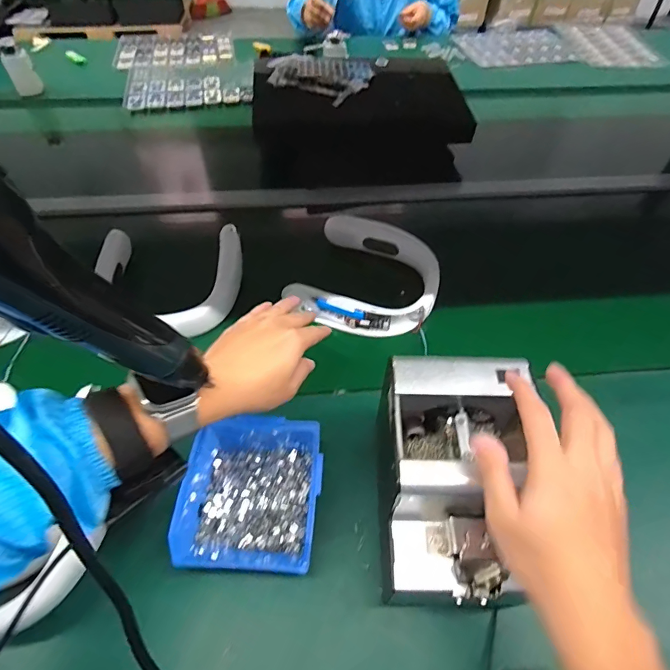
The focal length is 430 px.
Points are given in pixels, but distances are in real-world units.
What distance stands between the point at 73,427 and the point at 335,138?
0.764 meters

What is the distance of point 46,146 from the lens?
3.730 ft

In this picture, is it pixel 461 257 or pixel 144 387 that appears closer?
pixel 144 387

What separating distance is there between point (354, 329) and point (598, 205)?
0.635m

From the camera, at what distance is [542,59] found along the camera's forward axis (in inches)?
50.12

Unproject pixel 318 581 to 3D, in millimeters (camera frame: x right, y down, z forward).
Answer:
(-15, 234, 406)

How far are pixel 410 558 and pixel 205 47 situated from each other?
1.442 meters

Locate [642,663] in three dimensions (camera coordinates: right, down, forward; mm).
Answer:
(172, 184, 236)

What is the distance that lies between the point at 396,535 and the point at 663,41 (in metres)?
1.828

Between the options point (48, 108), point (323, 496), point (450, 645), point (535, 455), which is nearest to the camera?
point (535, 455)

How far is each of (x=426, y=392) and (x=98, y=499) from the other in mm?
256

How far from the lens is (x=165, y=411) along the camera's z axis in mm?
298

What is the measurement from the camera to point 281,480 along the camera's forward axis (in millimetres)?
454

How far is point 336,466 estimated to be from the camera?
1.535 feet

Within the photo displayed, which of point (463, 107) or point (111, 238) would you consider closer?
point (111, 238)

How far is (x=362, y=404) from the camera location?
19.87 inches

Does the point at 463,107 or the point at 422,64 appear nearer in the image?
the point at 463,107

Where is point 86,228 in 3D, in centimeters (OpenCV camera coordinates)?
(-44.4, -19.0, 78.5)

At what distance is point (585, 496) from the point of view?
0.266m

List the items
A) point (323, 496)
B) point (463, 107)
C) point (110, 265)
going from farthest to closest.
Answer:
point (463, 107), point (110, 265), point (323, 496)

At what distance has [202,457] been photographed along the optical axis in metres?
0.463

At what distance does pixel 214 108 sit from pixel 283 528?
3.362 feet

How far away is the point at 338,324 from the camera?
607 millimetres
